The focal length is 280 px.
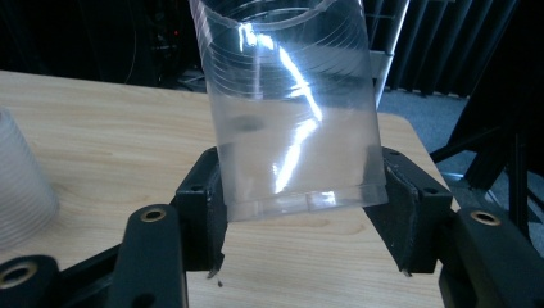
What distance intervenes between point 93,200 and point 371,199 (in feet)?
0.897

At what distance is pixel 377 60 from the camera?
1.560m

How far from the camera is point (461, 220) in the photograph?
0.066m

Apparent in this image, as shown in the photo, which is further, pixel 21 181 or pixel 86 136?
pixel 86 136

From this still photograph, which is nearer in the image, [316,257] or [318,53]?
[318,53]

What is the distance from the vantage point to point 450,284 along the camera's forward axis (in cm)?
6.7

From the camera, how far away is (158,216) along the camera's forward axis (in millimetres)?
68

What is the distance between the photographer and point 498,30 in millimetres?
1803

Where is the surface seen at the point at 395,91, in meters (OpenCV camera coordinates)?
(0.951, -0.472, 2.126)

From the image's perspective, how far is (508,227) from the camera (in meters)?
0.063

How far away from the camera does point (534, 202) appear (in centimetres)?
107.8

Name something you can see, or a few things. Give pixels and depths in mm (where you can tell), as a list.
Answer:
- clear plastic cup (291, 109)
- wooden table (96, 135): 354 mm

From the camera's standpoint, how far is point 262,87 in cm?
7.6

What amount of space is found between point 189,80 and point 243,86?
2110 millimetres

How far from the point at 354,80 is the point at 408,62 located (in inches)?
89.12

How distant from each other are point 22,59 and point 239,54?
165.5 centimetres

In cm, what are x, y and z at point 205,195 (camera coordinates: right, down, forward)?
(-1.7, 1.1, 7.1)
